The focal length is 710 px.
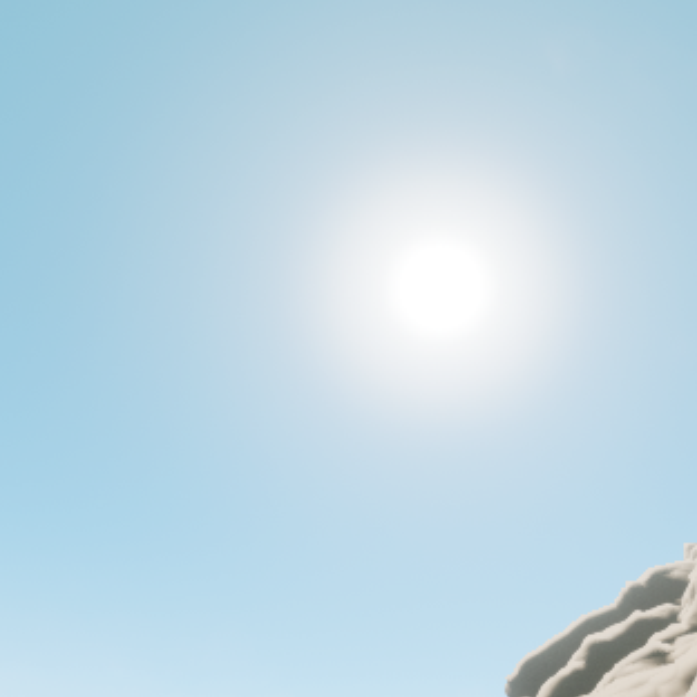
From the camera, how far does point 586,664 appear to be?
40863mm

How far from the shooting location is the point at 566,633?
54.2 m

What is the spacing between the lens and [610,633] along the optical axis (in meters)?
43.2

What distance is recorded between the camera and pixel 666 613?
44.0 m
